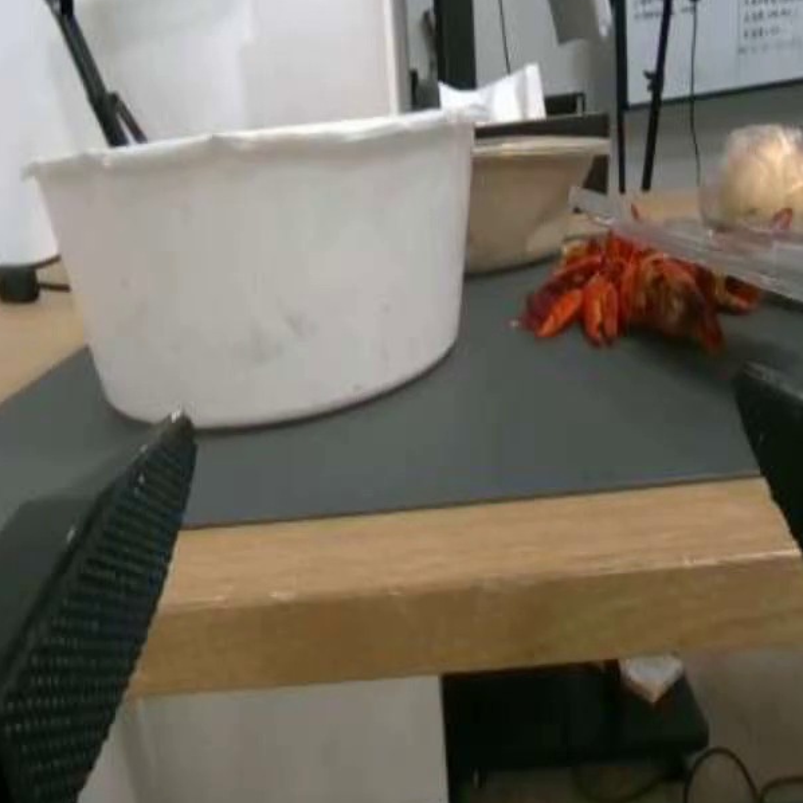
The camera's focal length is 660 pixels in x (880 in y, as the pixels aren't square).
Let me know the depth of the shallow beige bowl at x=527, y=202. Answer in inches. approximately 18.6 in
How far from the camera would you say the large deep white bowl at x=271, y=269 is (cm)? approximately 25.8 cm
